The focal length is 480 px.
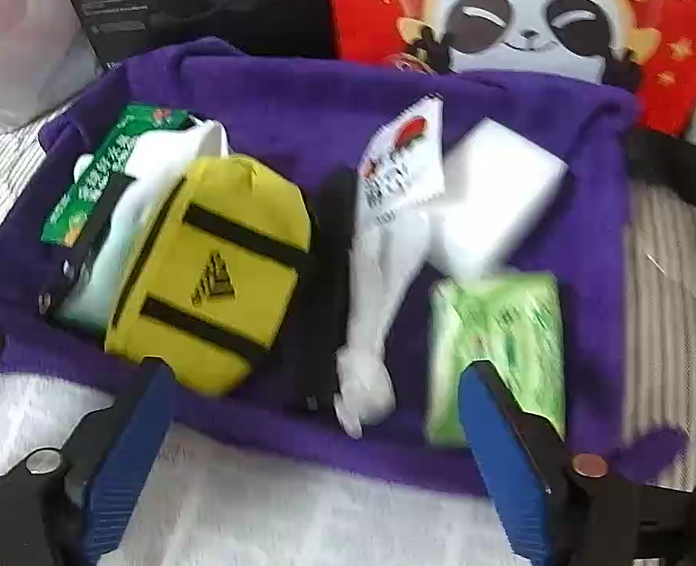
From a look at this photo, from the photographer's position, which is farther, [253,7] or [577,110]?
[253,7]

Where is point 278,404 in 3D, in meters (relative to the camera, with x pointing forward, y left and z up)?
(0.206, 0.030, -0.053)

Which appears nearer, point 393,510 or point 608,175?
point 393,510

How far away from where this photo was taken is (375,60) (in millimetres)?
273

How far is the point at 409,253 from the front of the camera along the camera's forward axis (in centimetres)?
20.4

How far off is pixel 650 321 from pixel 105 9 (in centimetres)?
40.9

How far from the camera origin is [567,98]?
0.746 feet

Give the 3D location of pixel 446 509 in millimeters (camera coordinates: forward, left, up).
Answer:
(184, -42, -95)

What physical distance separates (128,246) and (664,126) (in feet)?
1.04

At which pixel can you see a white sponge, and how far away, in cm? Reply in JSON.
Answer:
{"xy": [504, 201], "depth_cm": 21.3}

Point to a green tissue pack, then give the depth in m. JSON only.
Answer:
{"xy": [495, 342], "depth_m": 0.182}

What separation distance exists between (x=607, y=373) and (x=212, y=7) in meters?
0.31

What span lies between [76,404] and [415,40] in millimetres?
273

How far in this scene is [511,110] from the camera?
0.24 m

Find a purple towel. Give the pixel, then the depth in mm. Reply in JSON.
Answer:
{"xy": [277, 83], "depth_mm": 280}

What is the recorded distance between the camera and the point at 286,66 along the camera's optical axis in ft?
0.90

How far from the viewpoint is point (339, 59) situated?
28.5 cm

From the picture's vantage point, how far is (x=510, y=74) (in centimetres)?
23.7

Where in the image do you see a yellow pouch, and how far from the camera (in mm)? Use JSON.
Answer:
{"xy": [222, 273], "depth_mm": 214}

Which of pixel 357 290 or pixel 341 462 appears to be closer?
pixel 341 462

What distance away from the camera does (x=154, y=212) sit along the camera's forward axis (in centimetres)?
20.9
